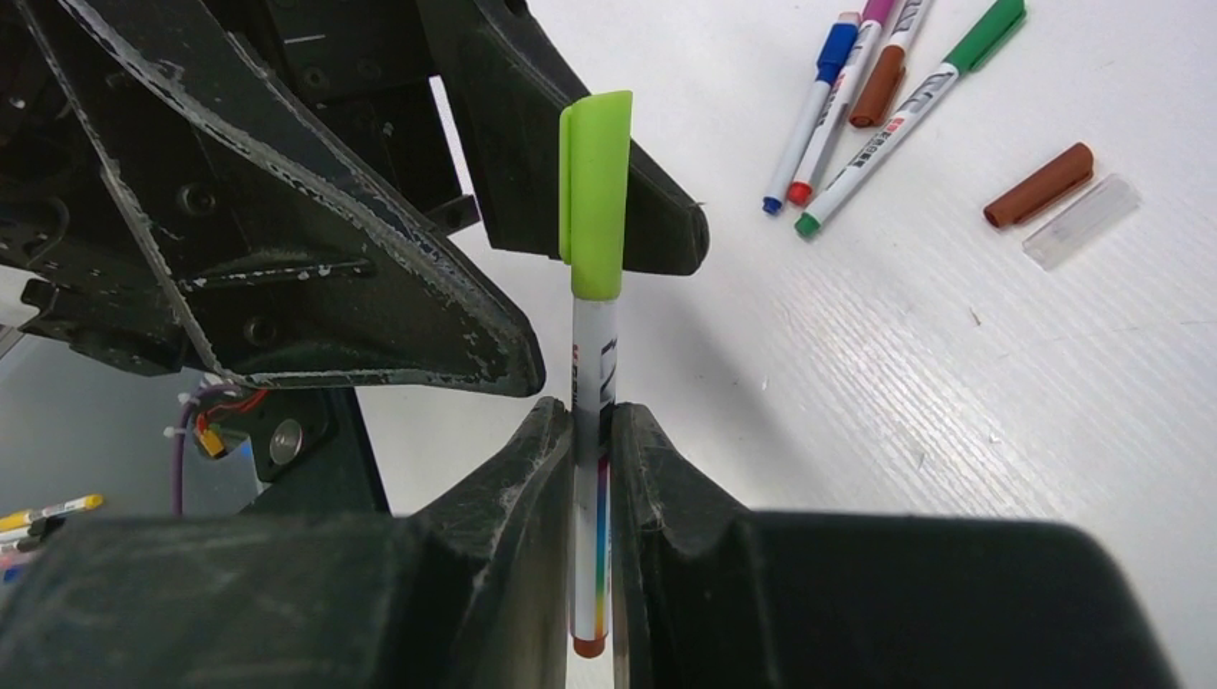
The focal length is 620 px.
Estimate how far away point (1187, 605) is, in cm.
19.5
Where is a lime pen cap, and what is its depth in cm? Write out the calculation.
Pixel: (593, 125)
Opposite edges: (589, 299), (596, 95)
Apparent size = √((596 − 589)² + (299 − 95)²) = 204 px
Physical size ≈ 4.0 cm
Depth = focal length × physical size / apparent size = 620 × 4.0 / 204 = 12.2 cm
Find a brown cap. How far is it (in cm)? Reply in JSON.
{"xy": [1067, 172], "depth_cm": 24.2}
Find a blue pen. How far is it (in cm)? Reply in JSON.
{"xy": [843, 35], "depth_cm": 30.6}
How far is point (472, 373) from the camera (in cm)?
11.1
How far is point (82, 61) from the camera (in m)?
0.110
